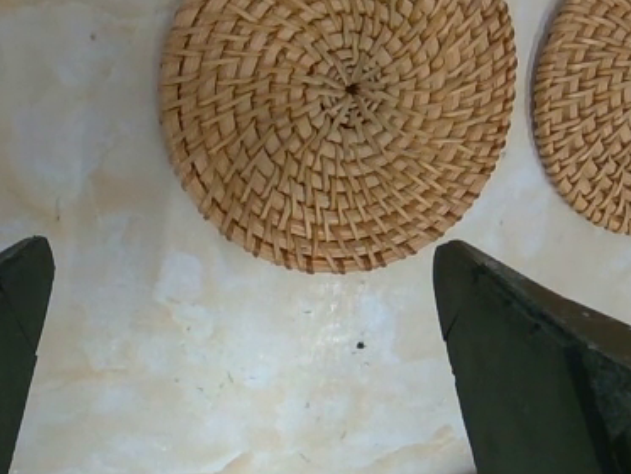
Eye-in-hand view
### Compute the depth of the spot at x=417, y=83 in camera coordinates. (Unit: inches) Reply in plain English.
It's about 7.6 inches away.

### Depth reading at the woven coaster located at x=340, y=80 in inches? Reply in plain English.
Approximately 7.3 inches.

### From this vantage point, how far off is the spot at x=281, y=276 in inches? Reply in plain English.
About 8.0 inches from the camera.

### Let me know the depth of the spot at x=464, y=49. (Unit: inches) Reply in plain English.
Its depth is about 7.6 inches.

### How far is the woven coaster located at x=340, y=80 to the spot at x=307, y=295 in inches? Reply in plain English.
That's roughly 2.6 inches.

